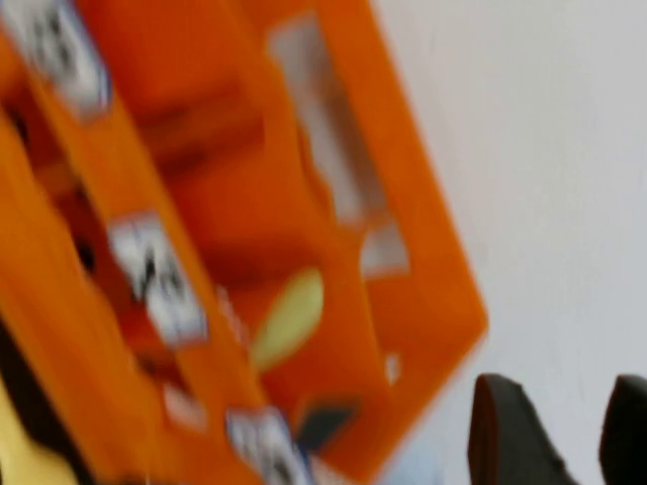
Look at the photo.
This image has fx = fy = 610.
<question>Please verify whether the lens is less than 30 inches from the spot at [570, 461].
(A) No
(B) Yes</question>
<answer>B</answer>
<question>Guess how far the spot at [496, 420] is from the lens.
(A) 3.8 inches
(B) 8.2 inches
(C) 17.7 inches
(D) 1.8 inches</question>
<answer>A</answer>
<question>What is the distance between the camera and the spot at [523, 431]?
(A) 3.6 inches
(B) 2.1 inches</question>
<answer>A</answer>
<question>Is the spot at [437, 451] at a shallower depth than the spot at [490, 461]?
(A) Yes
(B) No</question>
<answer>B</answer>
